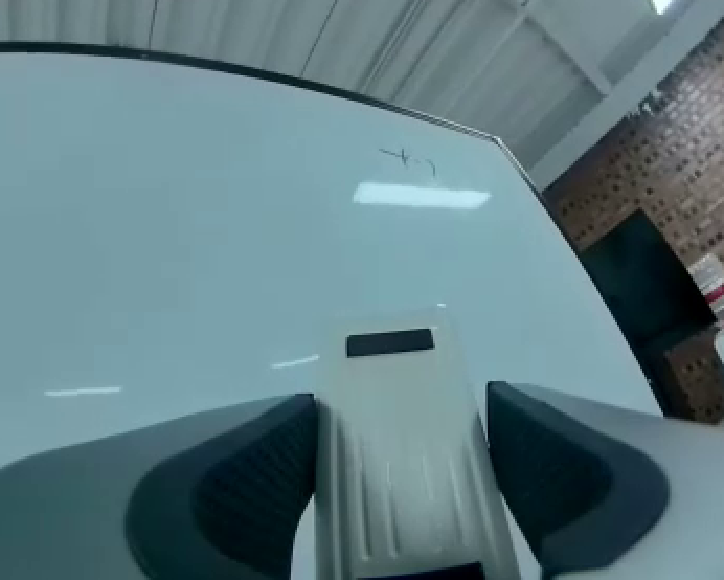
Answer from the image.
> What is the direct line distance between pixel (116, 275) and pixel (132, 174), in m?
0.061
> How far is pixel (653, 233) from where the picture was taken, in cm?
105.4
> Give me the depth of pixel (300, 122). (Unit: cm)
22.9
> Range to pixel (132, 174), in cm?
14.7
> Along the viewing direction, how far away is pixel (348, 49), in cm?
117.5
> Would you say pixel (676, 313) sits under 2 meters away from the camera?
Yes
